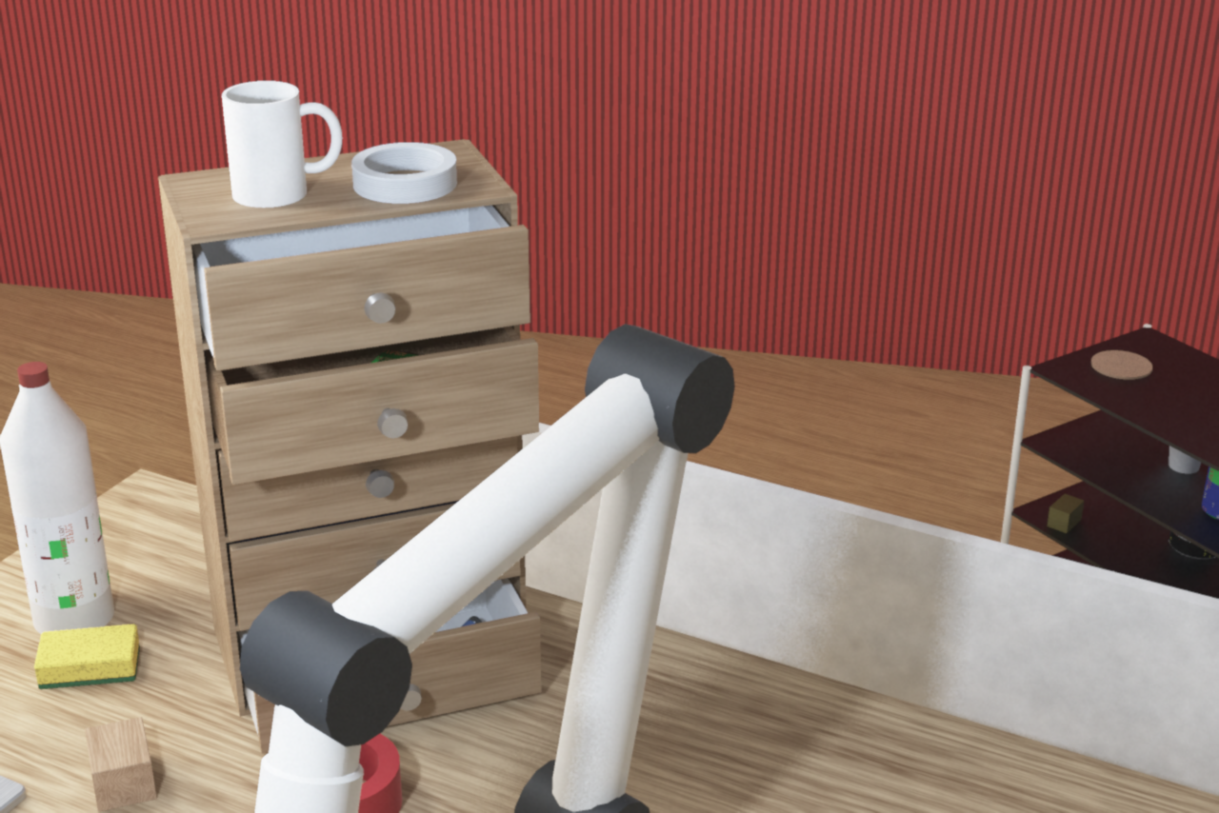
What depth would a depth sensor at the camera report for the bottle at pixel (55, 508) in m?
1.88 m
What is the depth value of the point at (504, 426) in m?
1.69 m
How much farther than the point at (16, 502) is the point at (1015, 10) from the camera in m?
1.98 m
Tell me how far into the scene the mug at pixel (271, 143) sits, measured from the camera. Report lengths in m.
1.62 m
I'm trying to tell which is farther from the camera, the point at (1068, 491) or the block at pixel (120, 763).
the point at (1068, 491)
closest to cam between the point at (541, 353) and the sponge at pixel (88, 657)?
the sponge at pixel (88, 657)
